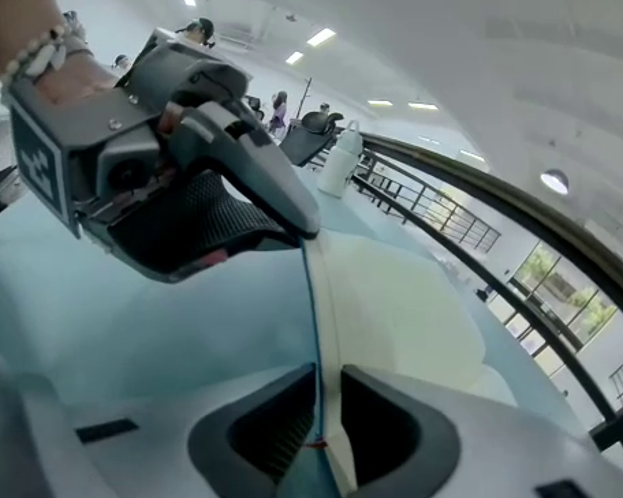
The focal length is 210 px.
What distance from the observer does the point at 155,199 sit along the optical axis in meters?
0.106

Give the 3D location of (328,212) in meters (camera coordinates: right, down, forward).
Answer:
(0.038, -0.084, 0.459)

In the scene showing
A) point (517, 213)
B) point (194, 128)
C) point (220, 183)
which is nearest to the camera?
point (194, 128)

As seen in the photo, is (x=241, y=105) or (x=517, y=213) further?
(x=517, y=213)

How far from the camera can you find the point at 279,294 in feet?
0.610

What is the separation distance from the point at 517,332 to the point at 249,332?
757.7cm

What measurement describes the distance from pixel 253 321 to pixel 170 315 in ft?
0.199

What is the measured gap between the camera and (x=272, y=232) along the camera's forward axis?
138 millimetres

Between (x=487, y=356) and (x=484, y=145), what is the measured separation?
15.985 ft

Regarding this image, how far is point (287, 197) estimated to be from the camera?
0.403 feet

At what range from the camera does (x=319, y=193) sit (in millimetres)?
568

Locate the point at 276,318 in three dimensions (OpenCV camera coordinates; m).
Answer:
(-0.029, 0.056, 0.160)

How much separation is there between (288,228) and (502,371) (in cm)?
31.9

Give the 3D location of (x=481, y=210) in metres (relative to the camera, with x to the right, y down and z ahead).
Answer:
(4.388, -1.074, 4.293)

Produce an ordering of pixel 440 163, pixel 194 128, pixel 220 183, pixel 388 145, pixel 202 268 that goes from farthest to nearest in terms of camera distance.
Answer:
pixel 388 145
pixel 440 163
pixel 220 183
pixel 202 268
pixel 194 128

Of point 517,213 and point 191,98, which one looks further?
point 517,213

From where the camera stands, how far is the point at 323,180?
58.7cm

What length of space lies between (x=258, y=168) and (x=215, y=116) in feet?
0.140

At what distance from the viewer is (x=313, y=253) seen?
133 mm

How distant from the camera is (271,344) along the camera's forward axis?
138mm

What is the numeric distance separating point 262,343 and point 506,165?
19.655ft

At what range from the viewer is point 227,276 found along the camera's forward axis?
0.181 m

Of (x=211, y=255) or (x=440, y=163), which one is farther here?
(x=440, y=163)
